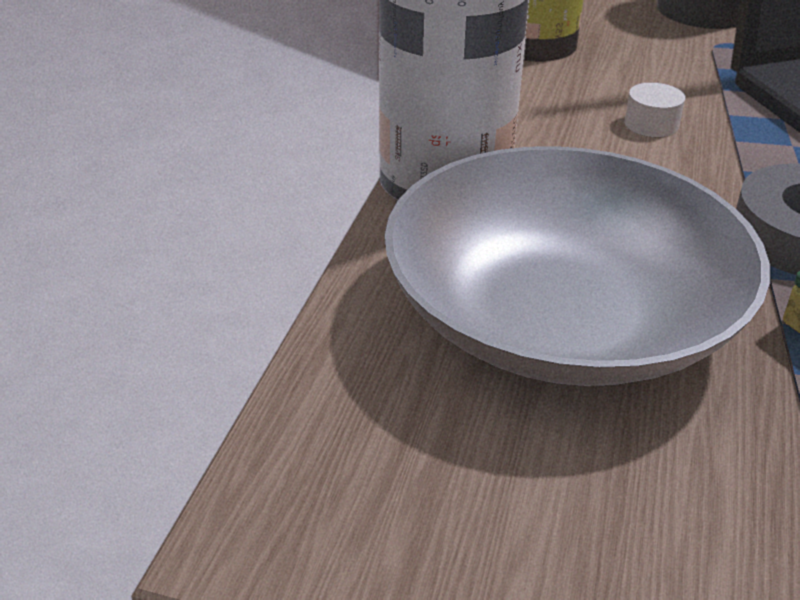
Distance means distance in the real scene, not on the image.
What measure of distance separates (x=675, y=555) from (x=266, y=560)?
0.428 feet

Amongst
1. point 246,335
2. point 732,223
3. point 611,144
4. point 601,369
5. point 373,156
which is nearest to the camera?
point 601,369

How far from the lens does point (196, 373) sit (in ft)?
4.329

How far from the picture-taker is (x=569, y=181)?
440 millimetres

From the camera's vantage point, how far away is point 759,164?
49.8 cm

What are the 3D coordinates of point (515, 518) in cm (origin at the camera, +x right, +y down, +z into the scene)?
(3.8, 7.2, 31.8)

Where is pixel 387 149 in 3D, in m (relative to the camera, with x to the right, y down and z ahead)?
(-0.006, -0.071, 0.453)

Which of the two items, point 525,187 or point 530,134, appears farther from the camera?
point 530,134

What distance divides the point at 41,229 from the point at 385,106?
129.0 centimetres

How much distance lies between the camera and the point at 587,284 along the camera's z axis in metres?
0.412

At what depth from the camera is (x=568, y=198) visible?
44.0cm

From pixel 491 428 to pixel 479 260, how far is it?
0.316 feet

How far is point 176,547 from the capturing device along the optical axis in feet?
1.008

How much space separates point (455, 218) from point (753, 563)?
19.1 cm

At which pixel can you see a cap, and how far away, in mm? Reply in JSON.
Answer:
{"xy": [654, 109], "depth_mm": 513}

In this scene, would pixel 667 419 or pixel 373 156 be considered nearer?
pixel 667 419

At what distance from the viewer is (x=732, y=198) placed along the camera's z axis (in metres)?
0.475

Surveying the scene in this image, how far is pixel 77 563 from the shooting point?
107.3cm
